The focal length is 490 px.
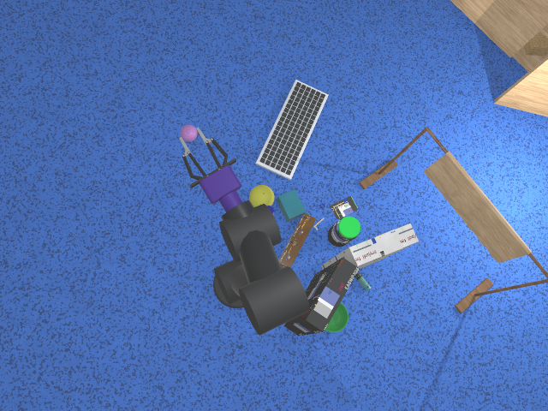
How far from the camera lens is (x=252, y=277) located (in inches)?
42.87

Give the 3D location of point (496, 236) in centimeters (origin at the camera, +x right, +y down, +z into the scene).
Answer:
(61.5, 8.6, 135.1)

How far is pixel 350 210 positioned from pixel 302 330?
0.470 m

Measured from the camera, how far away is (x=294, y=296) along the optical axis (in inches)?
40.54

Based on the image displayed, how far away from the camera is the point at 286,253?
4.997 ft

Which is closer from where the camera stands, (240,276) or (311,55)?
(240,276)

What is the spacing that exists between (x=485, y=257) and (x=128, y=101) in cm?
132.0

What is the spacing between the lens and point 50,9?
1679 mm

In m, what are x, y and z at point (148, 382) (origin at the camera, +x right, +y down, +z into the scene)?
(-0.358, 0.505, 1.395)

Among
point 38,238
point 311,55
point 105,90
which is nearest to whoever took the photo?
point 38,238

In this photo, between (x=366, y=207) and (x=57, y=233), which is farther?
(x=366, y=207)

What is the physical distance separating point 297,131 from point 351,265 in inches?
23.21

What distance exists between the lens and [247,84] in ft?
5.644

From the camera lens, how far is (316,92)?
5.698 ft

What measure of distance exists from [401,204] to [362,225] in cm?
16.5

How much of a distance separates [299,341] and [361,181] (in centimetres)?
57.5

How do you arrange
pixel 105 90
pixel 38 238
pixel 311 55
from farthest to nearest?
pixel 311 55 → pixel 105 90 → pixel 38 238

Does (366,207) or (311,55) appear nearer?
(366,207)

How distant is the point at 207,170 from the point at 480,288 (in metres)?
0.990

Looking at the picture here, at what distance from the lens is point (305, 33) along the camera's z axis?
5.974ft

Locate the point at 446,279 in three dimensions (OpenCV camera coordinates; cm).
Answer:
(57.7, 24.8, 163.3)

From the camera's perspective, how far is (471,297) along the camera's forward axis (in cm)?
161.6

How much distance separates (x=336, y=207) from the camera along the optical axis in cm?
164.1
